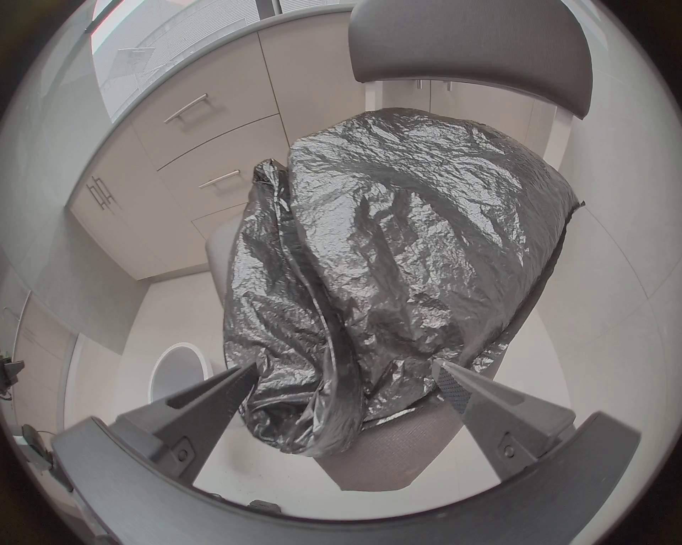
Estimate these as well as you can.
Seen from the camera, the surface at [238, 136] lies at a depth of 14.6 inches.
Between the surface at [273, 125] and the surface at [180, 235], the object deeper in the scene is the surface at [180, 235].
From the look of it, the surface at [257, 120] is 13.8 inches from the camera.
From where the picture was taken, the surface at [296, 110] is about 13.5 inches away.
The surface at [204, 178] sits 17.4 inches from the camera.
Taking depth into account, the surface at [296, 110] and the surface at [257, 120] are 4.0 inches apart.
